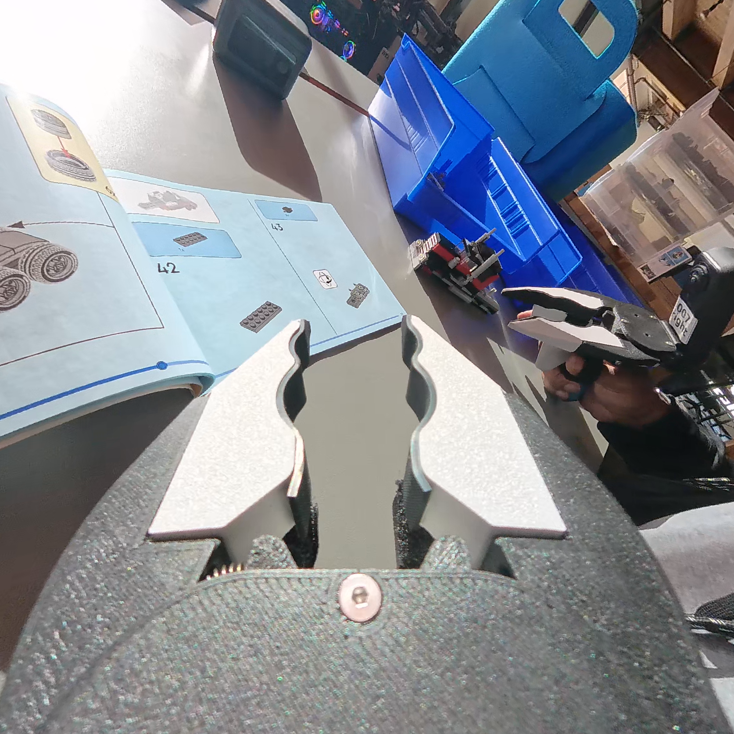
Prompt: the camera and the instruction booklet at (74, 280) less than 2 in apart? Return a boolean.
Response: false

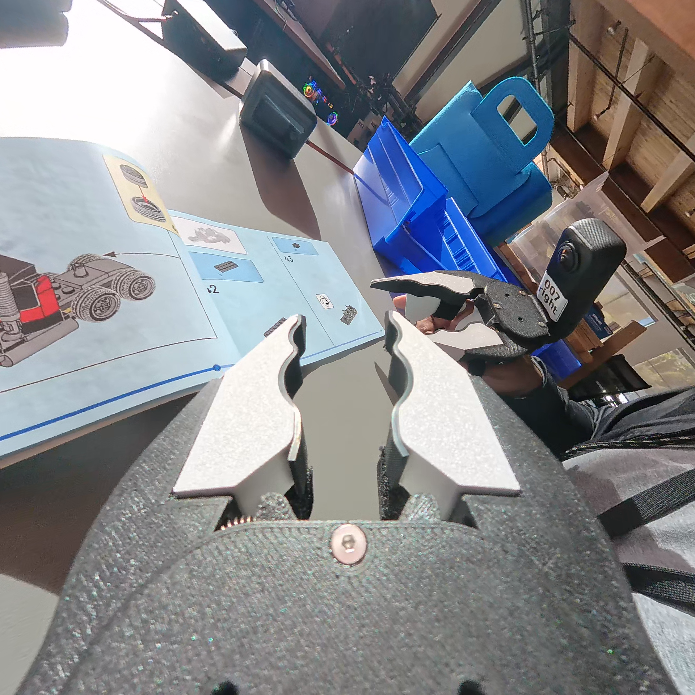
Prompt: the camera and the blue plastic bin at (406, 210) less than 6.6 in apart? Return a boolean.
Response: false

